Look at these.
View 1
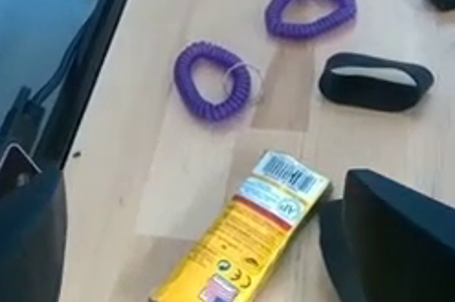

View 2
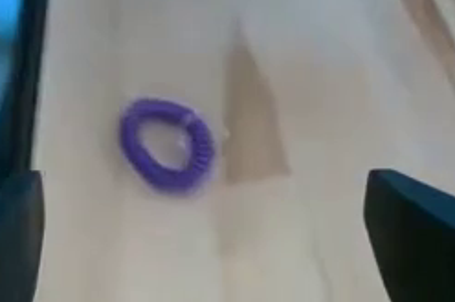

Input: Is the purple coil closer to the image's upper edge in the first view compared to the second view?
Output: Yes.
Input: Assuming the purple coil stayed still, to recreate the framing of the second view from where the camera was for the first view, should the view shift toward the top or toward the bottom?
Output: Toward the top.
